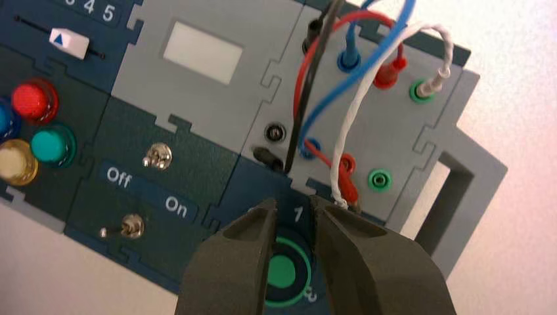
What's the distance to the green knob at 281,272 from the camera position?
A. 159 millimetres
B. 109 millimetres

A

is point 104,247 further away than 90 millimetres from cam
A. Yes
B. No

A

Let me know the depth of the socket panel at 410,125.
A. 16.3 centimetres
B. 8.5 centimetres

A

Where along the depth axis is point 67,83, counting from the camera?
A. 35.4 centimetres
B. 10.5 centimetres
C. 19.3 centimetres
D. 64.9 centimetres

C

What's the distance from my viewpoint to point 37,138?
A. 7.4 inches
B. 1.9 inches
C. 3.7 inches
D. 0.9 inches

A

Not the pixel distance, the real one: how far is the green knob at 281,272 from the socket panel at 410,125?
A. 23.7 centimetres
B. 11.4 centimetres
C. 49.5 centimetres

B

